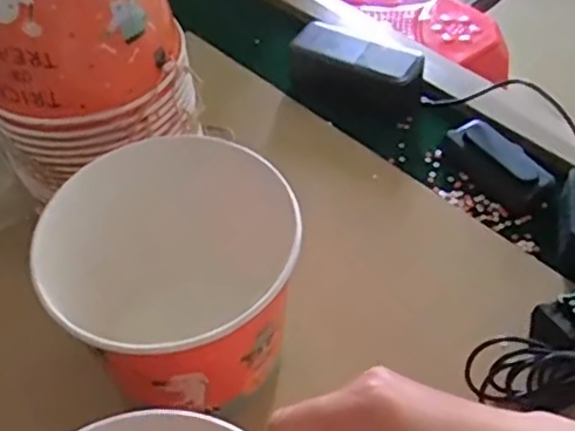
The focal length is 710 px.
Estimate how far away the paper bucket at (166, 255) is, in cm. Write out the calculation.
Edges: (169, 136), (169, 407)
Real size ≈ 18.4 cm
Size in pixels = 407 - 136 = 271 px
Depth = focal length × real size / size in pixels = 710 × 18.4 / 271 = 48.2 cm
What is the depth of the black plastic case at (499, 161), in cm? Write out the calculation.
Edges: (451, 129), (536, 205)
Real size ≈ 10.4 cm
Size in pixels = √((536 - 451)² + (205 - 129)²) = 114 px
Depth = focal length × real size / size in pixels = 710 × 10.4 / 114 = 64.8 cm
